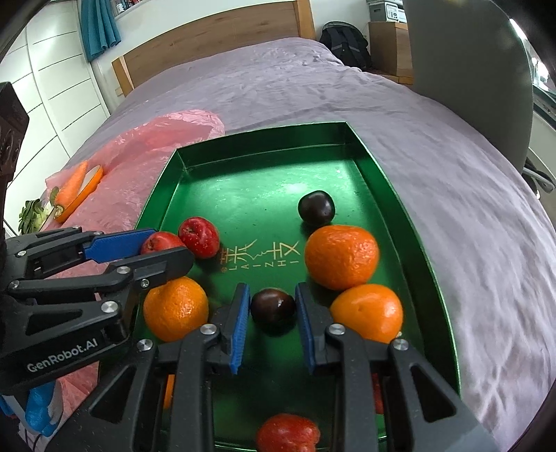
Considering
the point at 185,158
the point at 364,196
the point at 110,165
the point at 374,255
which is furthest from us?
the point at 110,165

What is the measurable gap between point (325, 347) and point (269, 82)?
2.245 feet

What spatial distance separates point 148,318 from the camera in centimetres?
11.0

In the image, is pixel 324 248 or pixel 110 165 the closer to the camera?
pixel 324 248

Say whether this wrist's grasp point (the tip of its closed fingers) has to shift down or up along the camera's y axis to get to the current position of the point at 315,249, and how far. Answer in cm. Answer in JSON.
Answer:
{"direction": "up", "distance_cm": 2.7}

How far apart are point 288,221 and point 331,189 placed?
0.181 ft

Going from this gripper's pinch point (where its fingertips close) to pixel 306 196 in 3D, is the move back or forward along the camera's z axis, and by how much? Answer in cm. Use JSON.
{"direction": "forward", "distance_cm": 3.2}

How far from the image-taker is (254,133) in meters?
0.235

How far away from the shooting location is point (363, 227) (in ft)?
0.527

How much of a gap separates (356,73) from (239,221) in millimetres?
631

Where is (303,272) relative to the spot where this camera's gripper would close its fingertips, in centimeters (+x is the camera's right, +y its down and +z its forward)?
(2.1, -1.0, 1.7)

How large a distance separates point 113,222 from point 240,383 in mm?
224

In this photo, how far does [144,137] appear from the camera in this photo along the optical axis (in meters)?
0.330

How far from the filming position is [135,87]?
1.154 metres

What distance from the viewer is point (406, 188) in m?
0.171

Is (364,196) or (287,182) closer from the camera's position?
(364,196)

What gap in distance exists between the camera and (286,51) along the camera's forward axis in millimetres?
852

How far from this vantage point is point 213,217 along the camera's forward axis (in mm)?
196

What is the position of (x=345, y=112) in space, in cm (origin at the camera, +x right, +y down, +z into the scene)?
(12.4, -20.2, 30.2)

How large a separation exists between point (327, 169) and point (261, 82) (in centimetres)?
54.2

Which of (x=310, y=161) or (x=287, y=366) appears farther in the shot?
(x=310, y=161)

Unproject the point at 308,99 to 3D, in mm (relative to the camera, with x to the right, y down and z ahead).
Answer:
(75, -272, 370)

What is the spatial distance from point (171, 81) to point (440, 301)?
1.415 m

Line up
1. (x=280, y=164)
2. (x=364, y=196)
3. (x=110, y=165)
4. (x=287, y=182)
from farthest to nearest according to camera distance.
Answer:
(x=110, y=165) > (x=280, y=164) > (x=287, y=182) > (x=364, y=196)

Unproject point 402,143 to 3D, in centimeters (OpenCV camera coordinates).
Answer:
(16.8, -11.5, 22.0)

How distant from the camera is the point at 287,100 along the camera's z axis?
0.386 m

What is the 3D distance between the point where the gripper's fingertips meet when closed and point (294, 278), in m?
0.022
